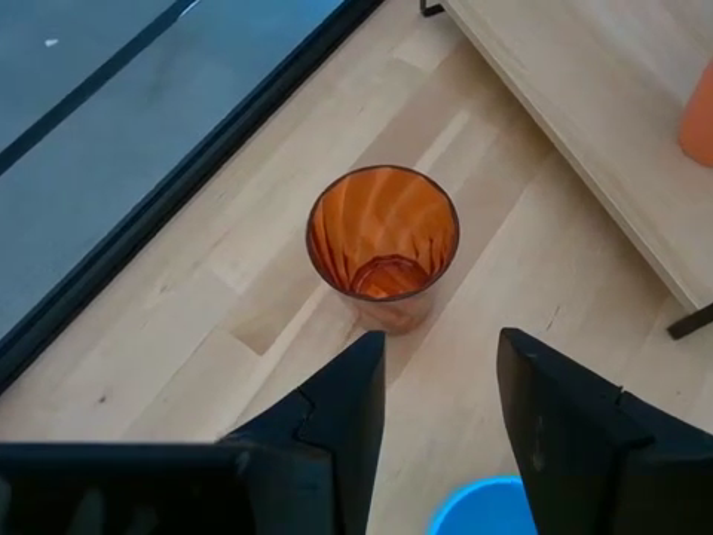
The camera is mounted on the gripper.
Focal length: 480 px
[request] At what distance from the camera does point (210, 271) appear, in inches? Digits only.
[reply] 16.2
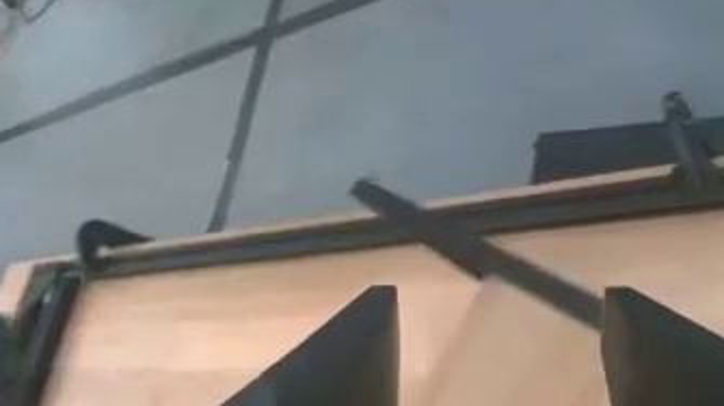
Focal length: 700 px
[request] At what distance from the camera does point (493, 85) appear, in inches? Digits only.
[reply] 69.8
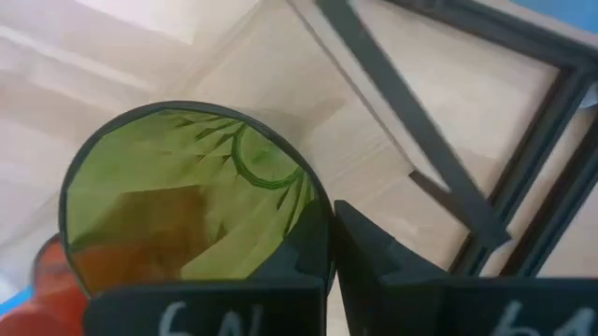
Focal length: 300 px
[request] At what distance from the camera does point (25, 168) appear, in inches? Digits only.
[reply] 13.2
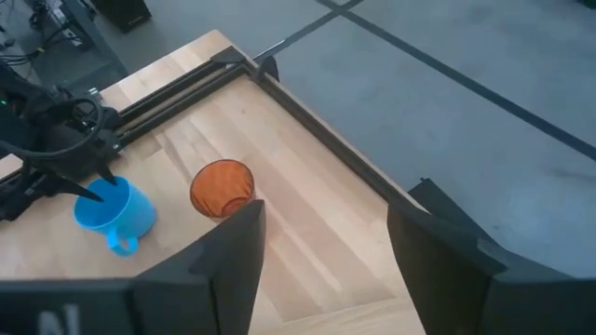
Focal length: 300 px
[request] At what distance from the camera does point (36, 93) appear, in inches? Digits only.
[reply] 18.0
